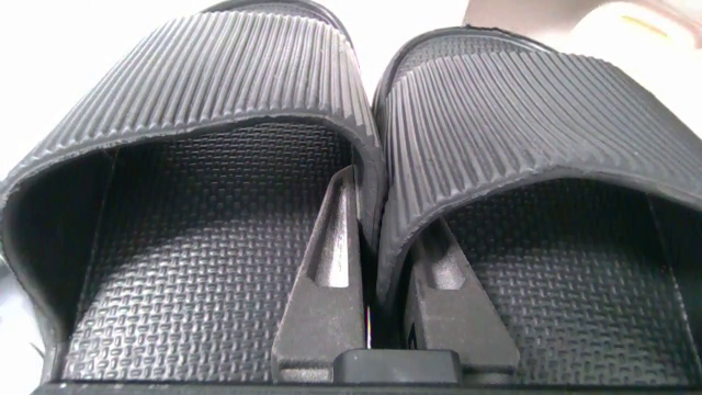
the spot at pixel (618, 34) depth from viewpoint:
15.0 in.
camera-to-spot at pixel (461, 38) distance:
6.3 in.
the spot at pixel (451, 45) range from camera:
6.1 in.
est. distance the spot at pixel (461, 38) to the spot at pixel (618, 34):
13.2 in.
